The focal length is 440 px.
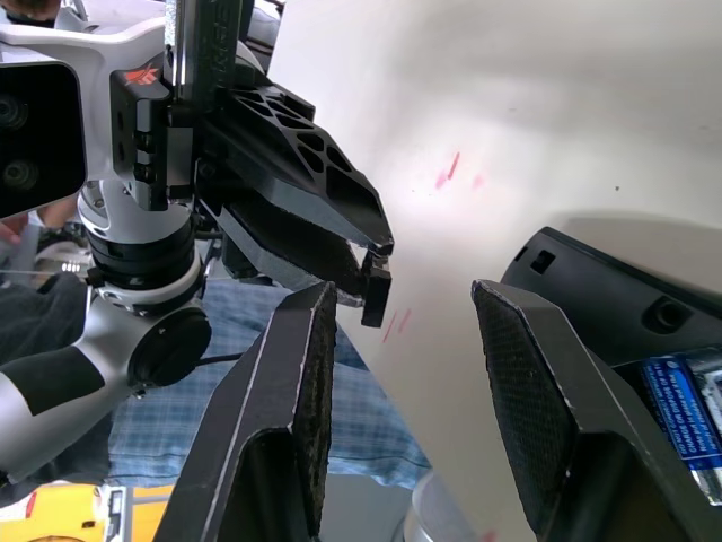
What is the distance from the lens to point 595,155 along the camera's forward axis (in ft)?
0.517

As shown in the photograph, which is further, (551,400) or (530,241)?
(530,241)

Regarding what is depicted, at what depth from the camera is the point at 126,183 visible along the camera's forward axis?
140mm

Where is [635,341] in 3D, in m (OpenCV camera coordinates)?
(0.072, 0.020, 0.111)

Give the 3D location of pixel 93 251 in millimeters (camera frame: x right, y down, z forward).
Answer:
(-150, -8, 249)

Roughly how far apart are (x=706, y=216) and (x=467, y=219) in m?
0.101

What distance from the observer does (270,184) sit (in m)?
0.112

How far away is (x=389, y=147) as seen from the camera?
0.284 m

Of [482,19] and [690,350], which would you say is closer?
[690,350]

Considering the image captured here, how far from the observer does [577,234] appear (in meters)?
0.160

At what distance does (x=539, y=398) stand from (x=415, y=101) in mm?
232

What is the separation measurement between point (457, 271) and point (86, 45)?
16.9cm

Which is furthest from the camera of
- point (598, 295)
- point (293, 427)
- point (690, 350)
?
point (598, 295)

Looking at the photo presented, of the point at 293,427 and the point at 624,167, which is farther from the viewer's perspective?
the point at 624,167

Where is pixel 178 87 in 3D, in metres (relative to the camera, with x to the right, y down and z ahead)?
(-0.051, -0.051, 0.125)

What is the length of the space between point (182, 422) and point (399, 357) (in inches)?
23.94

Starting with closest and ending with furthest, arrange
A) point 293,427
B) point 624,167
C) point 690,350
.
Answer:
point 293,427 < point 690,350 < point 624,167

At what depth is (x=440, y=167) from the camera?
237 millimetres

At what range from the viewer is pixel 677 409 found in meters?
0.107

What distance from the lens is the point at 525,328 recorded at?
0.236ft

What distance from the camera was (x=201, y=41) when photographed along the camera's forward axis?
0.119m

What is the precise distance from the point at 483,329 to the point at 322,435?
0.156 ft
